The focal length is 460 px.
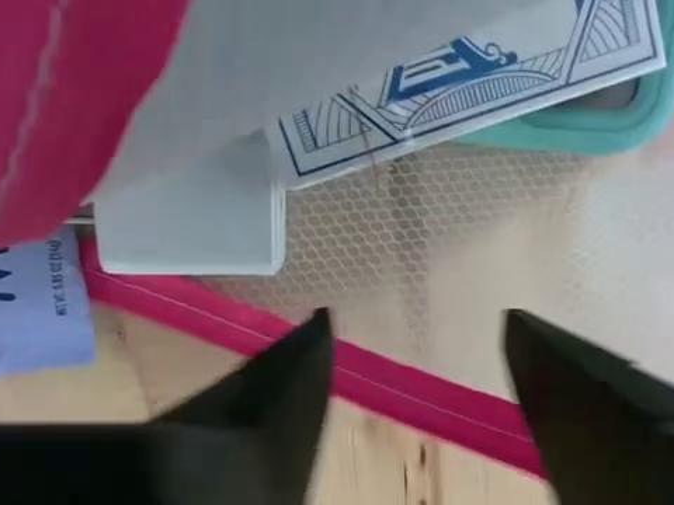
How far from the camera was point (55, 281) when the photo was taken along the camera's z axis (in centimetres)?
14.7

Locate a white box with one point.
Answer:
[187, 211]

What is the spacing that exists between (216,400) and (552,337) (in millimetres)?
60

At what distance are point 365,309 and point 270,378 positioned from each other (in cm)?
9.1

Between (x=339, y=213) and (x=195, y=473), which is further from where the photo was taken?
(x=339, y=213)

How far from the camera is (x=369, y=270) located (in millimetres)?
158

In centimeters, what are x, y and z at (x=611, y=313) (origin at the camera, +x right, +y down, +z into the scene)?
(10.4, 2.3, 16.2)

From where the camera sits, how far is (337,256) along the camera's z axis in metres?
0.156

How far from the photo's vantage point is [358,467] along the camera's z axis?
0.547 feet

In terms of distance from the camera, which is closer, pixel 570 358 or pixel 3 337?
pixel 570 358

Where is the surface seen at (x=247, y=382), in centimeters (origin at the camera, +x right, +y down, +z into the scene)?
(-1.3, 2.0, 7.0)

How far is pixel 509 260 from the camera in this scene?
0.159 meters

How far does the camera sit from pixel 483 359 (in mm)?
164

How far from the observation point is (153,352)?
0.156m

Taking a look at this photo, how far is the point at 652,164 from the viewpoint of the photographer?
15.3 cm

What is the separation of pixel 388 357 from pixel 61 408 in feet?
0.362

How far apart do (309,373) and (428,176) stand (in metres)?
0.096

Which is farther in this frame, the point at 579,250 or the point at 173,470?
the point at 579,250
